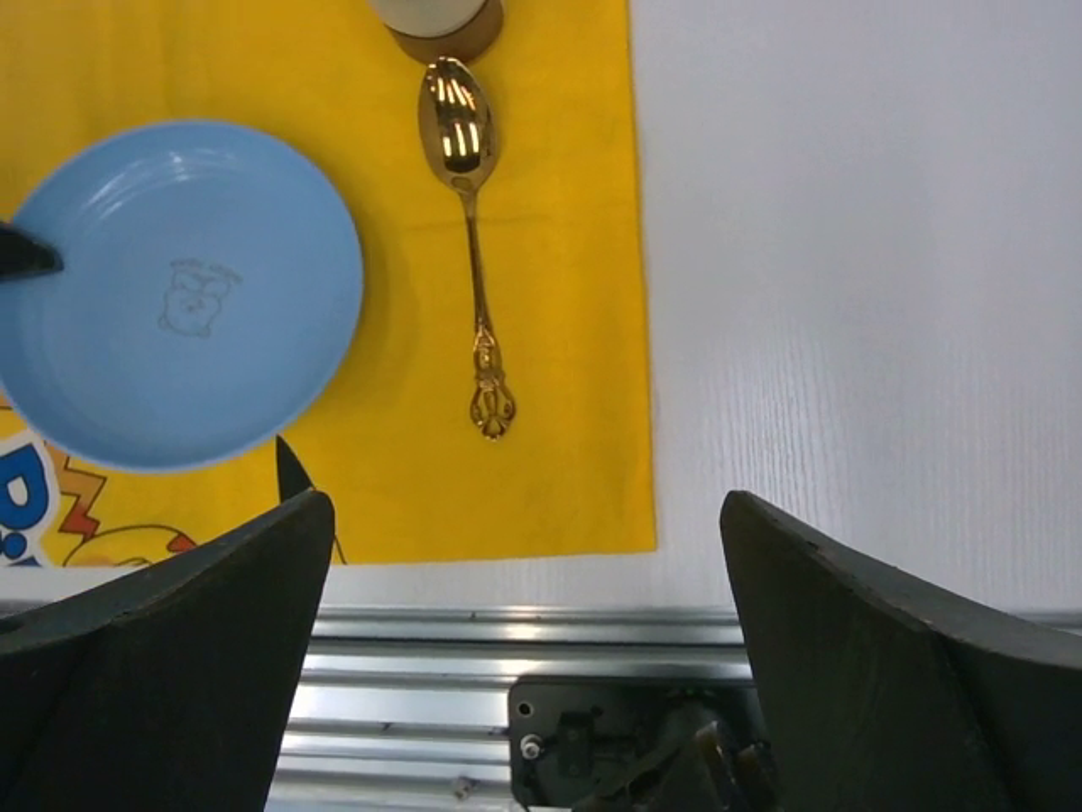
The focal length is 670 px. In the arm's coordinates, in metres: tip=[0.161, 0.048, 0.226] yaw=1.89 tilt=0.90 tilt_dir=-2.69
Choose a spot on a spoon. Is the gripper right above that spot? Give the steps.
Spoon: pixel (452, 110)
Going straight down, the gripper lands at: (590, 456)
Offset right in the image ≈ -0.072 m
Offset up in the image ≈ 0.182 m
Image right, in the arm's axes = (cos(yaw), sin(yaw)) = (cos(1.89), sin(1.89)) = (-0.314, 0.949)
Image up, in the arm's axes = (-sin(yaw), cos(yaw)) = (-0.949, -0.314)
Move = offset right × image right + offset up × image up = -0.072 × (-0.314, 0.949) + 0.182 × (-0.949, -0.314) = (-0.150, -0.125) m
Goal = tip + move = (0.161, 0.048) + (-0.150, -0.125) = (0.011, -0.077) m
Length of the move = √((-0.150)² + (-0.125)²) = 0.195 m
Lined up (within 0.02 m)? 0.195 ≥ 0.02, so no
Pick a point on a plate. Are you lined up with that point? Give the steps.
Plate: pixel (196, 317)
Going straight down, the gripper lands at: (590, 456)
Offset right in the image ≈ -0.235 m
Offset up in the image ≈ 0.080 m
Image right, in the arm's axes = (cos(yaw), sin(yaw)) = (cos(1.89), sin(1.89)) = (-0.314, 0.949)
Image up, in the arm's axes = (-sin(yaw), cos(yaw)) = (-0.949, -0.314)
Move = offset right × image right + offset up × image up = -0.235 × (-0.314, 0.949) + 0.080 × (-0.949, -0.314) = (-0.002, -0.248) m
Goal = tip + move = (0.161, 0.048) + (-0.002, -0.248) = (0.159, -0.200) m
Length of the move = √((-0.002)² + (-0.248)²) = 0.248 m
Lined up (within 0.02 m)? 0.248 ≥ 0.02, so no
